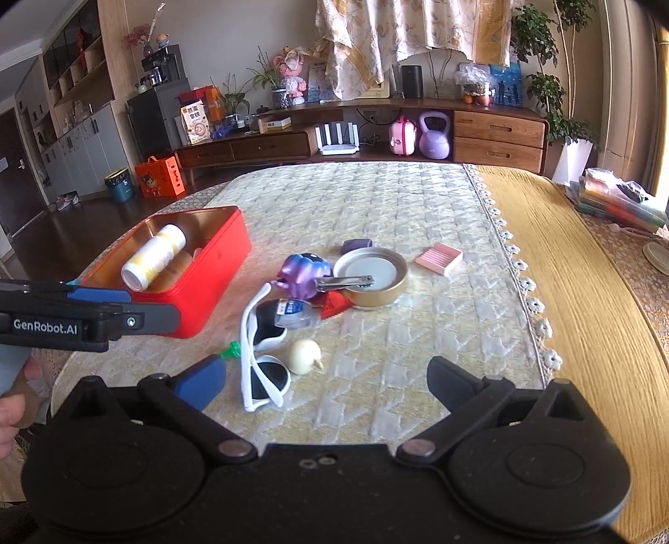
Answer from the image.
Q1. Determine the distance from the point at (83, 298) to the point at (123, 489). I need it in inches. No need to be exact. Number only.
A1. 8

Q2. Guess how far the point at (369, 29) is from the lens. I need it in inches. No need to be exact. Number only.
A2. 51

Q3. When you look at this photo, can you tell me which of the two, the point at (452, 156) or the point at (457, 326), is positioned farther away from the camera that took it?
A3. point at (452, 156)

